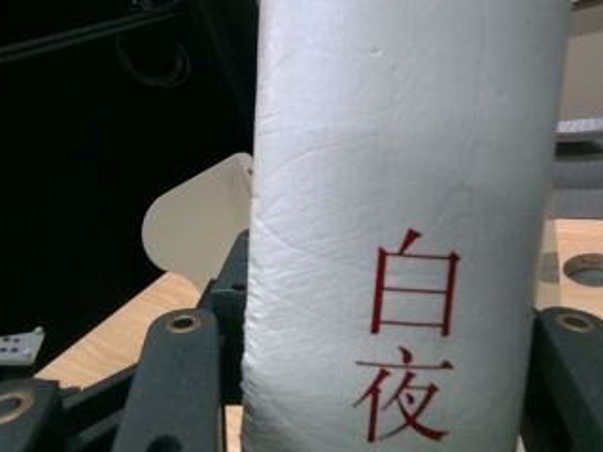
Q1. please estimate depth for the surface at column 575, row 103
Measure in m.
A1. The surface at column 575, row 103 appears at a camera distance of 1.328 metres.

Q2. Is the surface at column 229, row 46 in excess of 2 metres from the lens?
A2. No.

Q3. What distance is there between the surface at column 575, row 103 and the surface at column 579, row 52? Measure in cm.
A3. distance from the surface at column 575, row 103 to the surface at column 579, row 52 is roughly 17.0 centimetres

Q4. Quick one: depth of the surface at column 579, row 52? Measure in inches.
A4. The distance between the lens and the surface at column 579, row 52 is 48.5 inches.

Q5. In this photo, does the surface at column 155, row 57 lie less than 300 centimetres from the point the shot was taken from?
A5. Yes.

